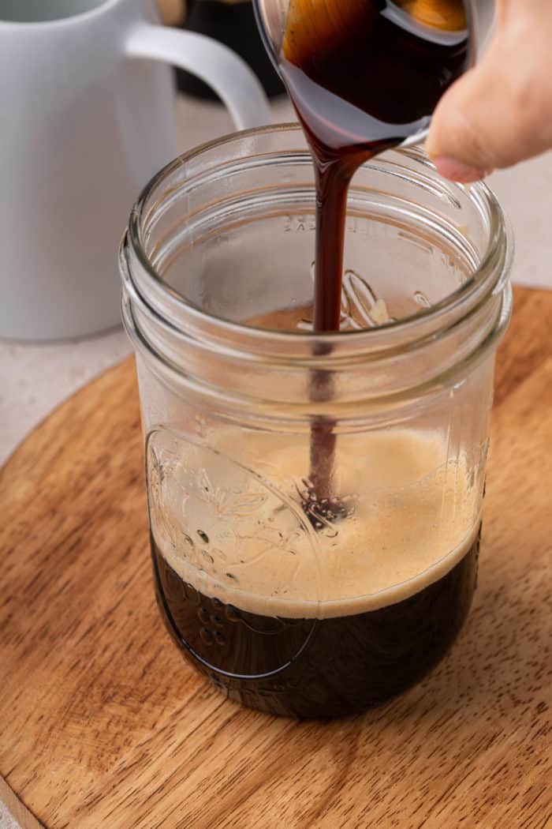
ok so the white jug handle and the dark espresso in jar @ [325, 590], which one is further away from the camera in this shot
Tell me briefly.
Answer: It's the white jug handle.
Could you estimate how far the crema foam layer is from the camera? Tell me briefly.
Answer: 42.9 cm or so.
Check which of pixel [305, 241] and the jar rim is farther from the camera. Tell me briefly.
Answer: Pixel [305, 241] lies farther out.
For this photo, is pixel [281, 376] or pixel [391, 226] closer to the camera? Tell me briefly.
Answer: Pixel [281, 376] is nearer.
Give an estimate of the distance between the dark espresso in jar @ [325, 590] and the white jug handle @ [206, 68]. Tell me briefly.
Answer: Just about 20.6 cm.
